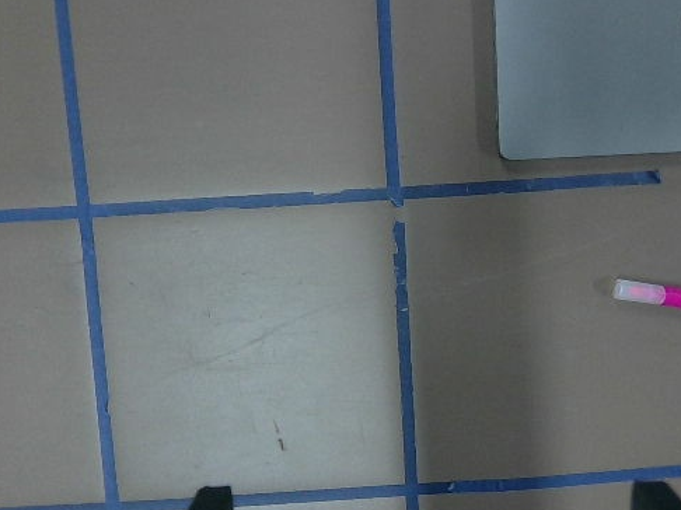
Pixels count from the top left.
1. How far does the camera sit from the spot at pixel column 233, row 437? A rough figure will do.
Close to 21 in.
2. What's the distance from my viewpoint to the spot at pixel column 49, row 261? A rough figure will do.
About 20 in.
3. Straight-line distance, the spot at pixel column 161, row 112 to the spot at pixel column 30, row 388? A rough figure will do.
About 9 in.
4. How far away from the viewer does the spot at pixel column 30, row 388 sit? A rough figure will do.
The spot at pixel column 30, row 388 sits about 21 in away.
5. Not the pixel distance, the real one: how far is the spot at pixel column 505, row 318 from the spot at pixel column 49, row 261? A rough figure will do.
~14 in
